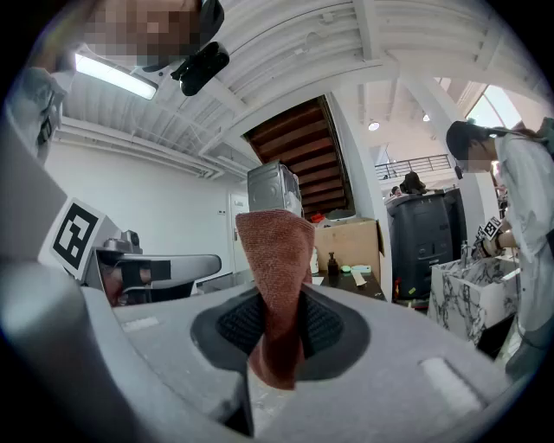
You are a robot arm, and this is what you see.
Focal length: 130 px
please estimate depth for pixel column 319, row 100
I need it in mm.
1361 mm.

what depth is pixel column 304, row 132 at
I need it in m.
1.757 m.

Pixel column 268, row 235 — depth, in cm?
9.0 cm.

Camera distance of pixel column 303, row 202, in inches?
113.6 in.

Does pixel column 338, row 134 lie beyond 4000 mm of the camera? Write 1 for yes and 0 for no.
0

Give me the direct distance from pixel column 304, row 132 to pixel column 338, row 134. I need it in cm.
67.2 cm.

